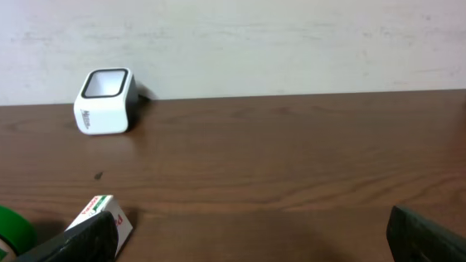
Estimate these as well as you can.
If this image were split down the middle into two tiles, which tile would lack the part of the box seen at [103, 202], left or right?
right
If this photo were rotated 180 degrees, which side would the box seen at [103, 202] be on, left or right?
right
